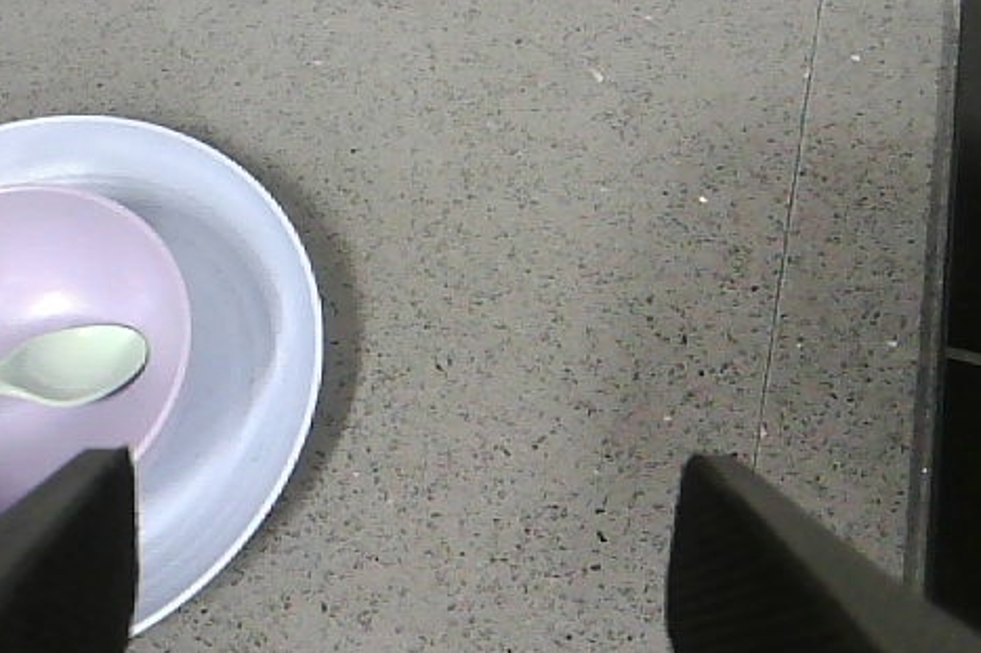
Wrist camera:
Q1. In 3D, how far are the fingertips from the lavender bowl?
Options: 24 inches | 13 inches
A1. 13 inches

